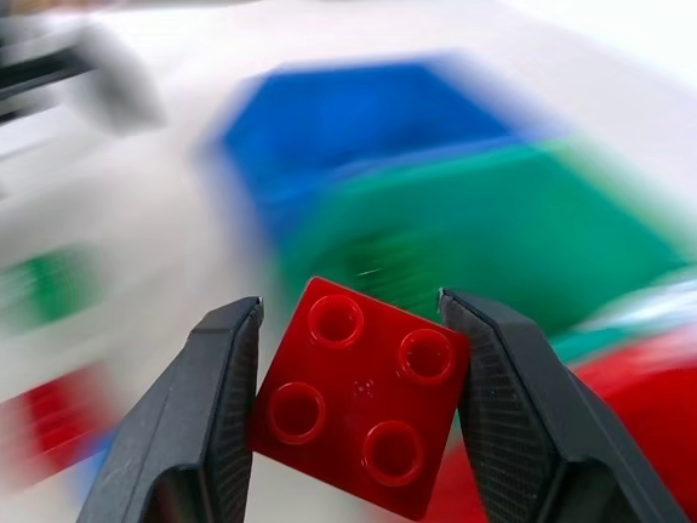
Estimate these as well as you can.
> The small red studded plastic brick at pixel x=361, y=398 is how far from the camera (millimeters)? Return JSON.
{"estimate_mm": 80}
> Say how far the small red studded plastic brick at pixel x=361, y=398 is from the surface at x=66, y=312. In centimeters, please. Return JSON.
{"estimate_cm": 23.2}
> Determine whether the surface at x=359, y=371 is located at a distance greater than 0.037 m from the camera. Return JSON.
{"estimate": true}
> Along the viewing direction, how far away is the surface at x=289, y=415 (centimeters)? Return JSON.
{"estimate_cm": 8.0}
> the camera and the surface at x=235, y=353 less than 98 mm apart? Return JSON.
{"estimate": true}
